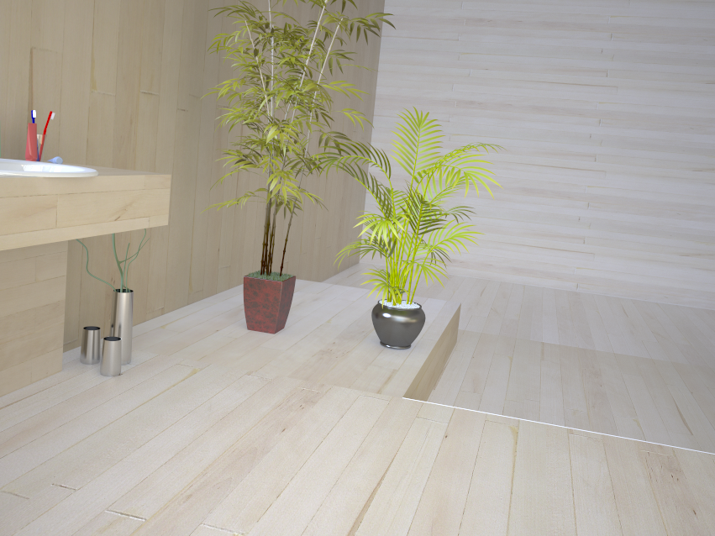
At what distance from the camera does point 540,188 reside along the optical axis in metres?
7.34

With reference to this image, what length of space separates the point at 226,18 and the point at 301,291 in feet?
5.58

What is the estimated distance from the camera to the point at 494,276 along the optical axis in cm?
757

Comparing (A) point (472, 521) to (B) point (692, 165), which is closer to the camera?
(A) point (472, 521)

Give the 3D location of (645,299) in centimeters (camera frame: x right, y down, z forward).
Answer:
(277, 30, 725)

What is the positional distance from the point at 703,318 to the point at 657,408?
3068mm

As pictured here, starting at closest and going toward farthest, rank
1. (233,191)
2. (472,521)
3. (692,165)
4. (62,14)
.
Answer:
(472,521), (62,14), (233,191), (692,165)

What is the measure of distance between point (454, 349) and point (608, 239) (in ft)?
10.6

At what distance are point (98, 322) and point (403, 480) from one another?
167 centimetres

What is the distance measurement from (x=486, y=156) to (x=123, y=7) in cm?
494

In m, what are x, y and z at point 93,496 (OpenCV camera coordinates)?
(-0.66, 0.57, 1.87)

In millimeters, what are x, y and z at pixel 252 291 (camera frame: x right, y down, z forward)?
(-505, 111, 3567)

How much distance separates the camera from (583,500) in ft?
7.04

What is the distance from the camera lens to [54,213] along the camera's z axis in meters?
1.95

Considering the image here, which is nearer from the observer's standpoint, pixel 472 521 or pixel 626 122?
pixel 472 521

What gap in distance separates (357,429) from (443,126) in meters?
5.44

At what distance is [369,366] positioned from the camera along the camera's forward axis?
10.6ft

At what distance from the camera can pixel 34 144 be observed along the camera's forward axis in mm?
2400

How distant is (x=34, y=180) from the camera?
1.86 m

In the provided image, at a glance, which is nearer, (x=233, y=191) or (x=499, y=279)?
(x=233, y=191)

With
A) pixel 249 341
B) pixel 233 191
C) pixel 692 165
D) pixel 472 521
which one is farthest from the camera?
pixel 692 165

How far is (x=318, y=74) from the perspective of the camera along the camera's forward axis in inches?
224

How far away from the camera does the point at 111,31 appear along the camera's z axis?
2.98 metres
